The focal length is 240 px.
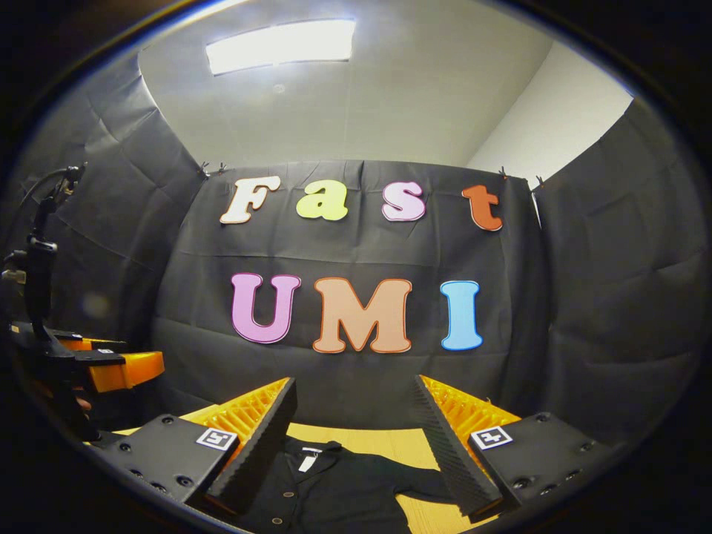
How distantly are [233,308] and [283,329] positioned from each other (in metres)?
0.215

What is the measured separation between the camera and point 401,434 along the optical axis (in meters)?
0.696

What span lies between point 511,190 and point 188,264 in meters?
1.641

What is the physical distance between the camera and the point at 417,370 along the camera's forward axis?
0.847 m

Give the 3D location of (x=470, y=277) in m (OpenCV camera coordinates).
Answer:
(0.494, 0.038, 0.976)

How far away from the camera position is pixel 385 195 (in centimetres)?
110.8

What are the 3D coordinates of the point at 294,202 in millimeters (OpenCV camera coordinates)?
(-276, -339, 1068)

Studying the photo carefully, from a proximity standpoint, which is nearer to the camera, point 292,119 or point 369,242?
point 369,242

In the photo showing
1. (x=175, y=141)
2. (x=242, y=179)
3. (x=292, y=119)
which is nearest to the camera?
(x=175, y=141)

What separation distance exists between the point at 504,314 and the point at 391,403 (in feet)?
2.121

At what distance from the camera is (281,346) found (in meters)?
0.847

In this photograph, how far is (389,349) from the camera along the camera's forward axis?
2.855ft

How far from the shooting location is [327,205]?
42.21 inches

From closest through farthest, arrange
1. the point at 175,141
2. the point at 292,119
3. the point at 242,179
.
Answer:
the point at 175,141 < the point at 242,179 < the point at 292,119

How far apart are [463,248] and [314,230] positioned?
651mm

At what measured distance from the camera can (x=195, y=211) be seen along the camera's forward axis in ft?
2.980

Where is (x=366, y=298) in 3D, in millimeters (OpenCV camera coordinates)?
(42, 135, 928)

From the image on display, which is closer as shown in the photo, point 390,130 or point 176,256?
point 176,256

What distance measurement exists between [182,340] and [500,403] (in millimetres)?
1393

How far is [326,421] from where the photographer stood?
766 millimetres

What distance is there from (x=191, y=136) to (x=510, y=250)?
2911 millimetres

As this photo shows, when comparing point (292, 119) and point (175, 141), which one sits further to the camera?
point (292, 119)

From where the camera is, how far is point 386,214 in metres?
1.067
